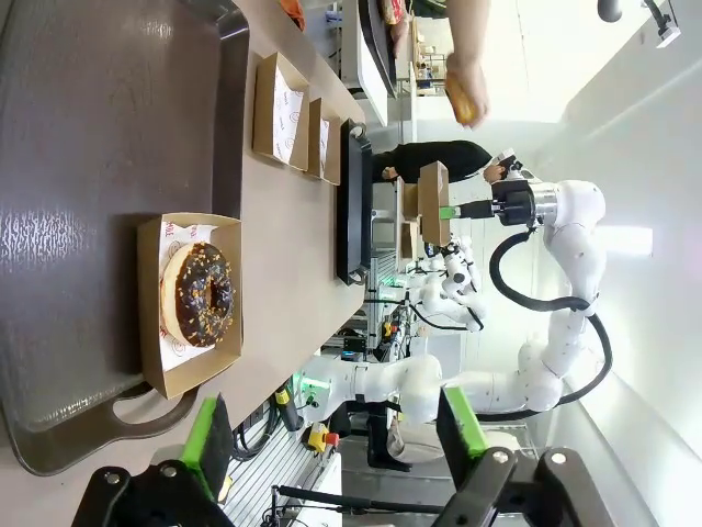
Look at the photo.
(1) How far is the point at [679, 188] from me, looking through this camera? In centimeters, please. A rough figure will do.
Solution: about 193 cm
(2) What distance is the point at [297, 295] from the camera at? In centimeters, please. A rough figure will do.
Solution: about 68 cm
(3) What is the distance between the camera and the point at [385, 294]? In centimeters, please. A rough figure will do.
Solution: about 281 cm
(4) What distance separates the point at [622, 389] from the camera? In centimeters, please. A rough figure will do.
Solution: about 259 cm
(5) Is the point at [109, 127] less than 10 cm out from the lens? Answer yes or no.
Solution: no
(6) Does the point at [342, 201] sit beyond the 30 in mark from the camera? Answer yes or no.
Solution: yes
